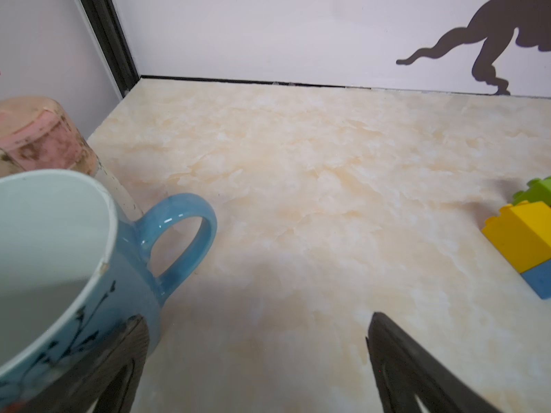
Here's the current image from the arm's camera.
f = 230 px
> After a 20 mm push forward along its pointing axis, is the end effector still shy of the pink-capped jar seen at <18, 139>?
yep
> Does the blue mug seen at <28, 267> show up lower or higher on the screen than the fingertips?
higher
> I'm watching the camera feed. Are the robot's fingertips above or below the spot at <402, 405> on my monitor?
above
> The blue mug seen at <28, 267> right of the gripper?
nope
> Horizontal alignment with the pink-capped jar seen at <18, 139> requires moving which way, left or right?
left
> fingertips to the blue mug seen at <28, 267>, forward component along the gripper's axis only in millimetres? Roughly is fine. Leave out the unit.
26
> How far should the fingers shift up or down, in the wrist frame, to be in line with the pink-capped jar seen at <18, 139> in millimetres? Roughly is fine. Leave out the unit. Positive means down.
-63
